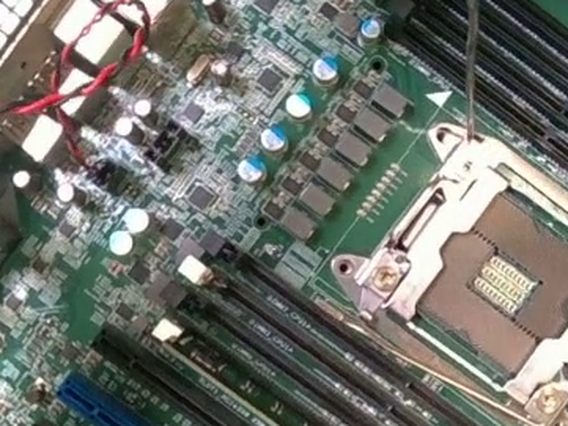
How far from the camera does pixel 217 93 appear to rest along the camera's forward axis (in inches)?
8.72

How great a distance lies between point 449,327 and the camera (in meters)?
0.21

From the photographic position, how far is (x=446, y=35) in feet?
0.70

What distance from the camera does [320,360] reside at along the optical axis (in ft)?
0.68

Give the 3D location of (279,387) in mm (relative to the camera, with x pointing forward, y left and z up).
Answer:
(212, 2, -61)

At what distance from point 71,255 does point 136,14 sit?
0.275ft

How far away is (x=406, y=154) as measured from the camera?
0.22 m

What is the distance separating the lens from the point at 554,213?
0.21m

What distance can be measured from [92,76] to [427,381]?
0.15m

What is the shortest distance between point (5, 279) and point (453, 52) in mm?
175

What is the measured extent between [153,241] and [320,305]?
0.06m

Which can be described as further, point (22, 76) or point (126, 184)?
point (126, 184)

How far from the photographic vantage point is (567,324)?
0.679 feet

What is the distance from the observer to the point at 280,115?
0.22 metres

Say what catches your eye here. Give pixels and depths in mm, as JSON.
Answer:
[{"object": "CPU socket", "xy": [507, 275], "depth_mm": 212}, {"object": "motherboard", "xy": [324, 197], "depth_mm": 211}]

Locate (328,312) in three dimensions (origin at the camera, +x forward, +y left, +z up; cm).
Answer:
(21.3, -1.5, -3.5)

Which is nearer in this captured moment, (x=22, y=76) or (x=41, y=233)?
(x=22, y=76)
